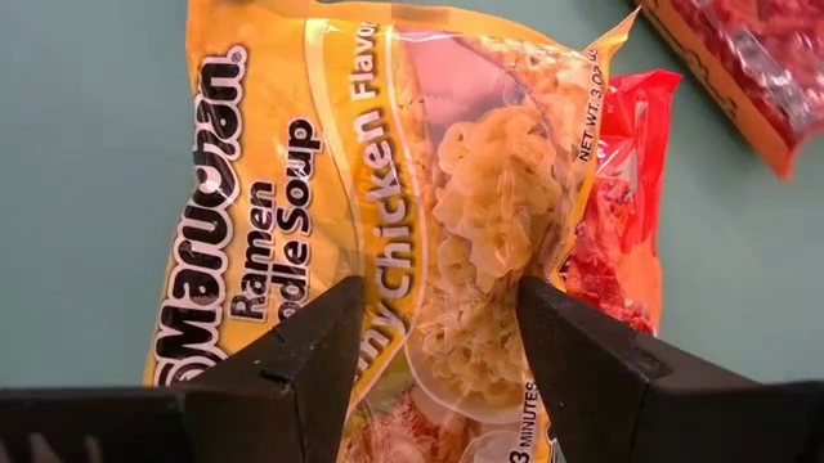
Question: Which vertical edge of the frame is not the closest one to the red packet at x=618, y=232, left or right?
Answer: Left.

Question: In Hebrew reading order, which of the yellow Maruchan chicken packet at x=385, y=193 or the red packet at x=618, y=232 would be read first?
Answer: The red packet.

